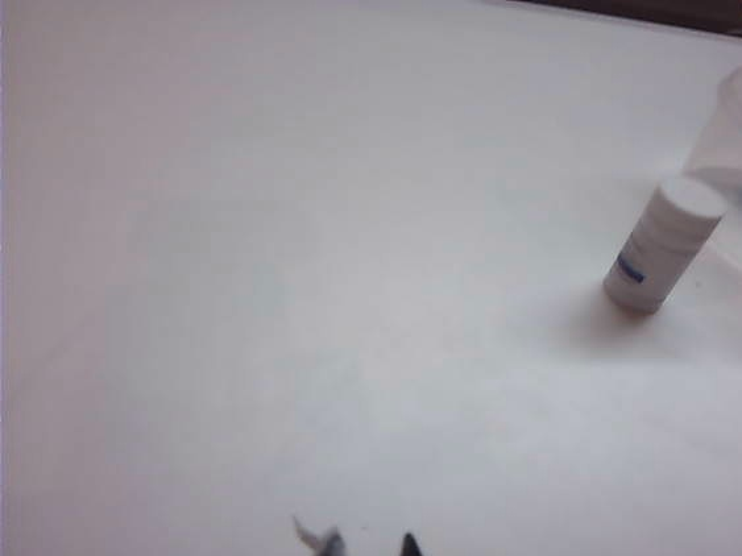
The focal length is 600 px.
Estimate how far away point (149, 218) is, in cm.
28.7
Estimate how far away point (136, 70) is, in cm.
37.5
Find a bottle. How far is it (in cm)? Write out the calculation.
Location: (683, 211)
Edge pixels: (621, 304), (703, 181)
Size in pixels = √((703 - 621)² + (304 - 181)²) = 148 px
True size ≈ 7.0 cm
Depth = focal length × true size / size in pixels = 600 × 7.0 / 148 = 28.4 cm
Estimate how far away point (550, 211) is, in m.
0.362
